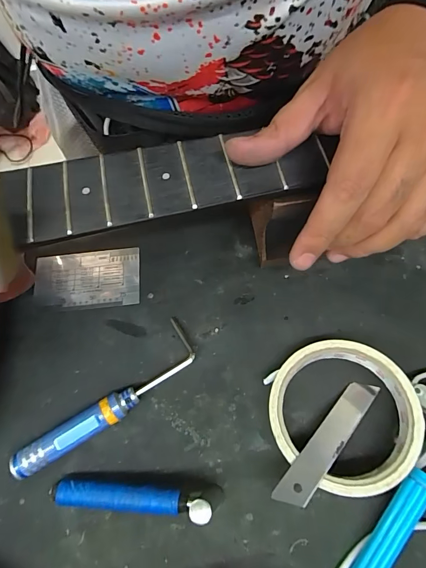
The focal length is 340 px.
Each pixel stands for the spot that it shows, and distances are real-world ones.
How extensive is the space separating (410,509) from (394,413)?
54 millimetres

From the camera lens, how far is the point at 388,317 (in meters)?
0.264

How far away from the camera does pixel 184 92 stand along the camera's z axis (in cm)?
25.4

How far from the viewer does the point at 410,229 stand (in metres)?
0.175

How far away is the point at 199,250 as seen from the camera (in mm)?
297

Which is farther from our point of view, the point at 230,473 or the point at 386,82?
the point at 230,473

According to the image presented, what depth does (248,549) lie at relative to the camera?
0.699ft

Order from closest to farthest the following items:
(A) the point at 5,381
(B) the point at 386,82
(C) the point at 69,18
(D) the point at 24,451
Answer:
(B) the point at 386,82 → (C) the point at 69,18 → (D) the point at 24,451 → (A) the point at 5,381

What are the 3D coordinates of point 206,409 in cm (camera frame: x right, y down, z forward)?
(-0.5, 9.0, 24.7)

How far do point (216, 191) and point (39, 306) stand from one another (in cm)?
18.7

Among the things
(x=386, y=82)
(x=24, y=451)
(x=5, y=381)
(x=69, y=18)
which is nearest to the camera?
(x=386, y=82)

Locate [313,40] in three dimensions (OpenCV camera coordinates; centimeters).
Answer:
(7.0, -16.9, 23.7)

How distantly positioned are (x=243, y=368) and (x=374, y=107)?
0.181m

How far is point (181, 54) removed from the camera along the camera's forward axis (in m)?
0.217

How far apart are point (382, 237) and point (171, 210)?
0.111 metres

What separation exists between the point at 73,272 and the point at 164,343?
102 mm

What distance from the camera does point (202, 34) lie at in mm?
205

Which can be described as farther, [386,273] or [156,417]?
[386,273]

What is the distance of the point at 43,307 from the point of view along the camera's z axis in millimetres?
283

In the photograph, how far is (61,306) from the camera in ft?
0.926

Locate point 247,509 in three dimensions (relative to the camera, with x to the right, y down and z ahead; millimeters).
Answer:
(23, 146, 222)

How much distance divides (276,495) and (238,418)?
0.056 metres

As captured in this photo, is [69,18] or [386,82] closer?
[386,82]
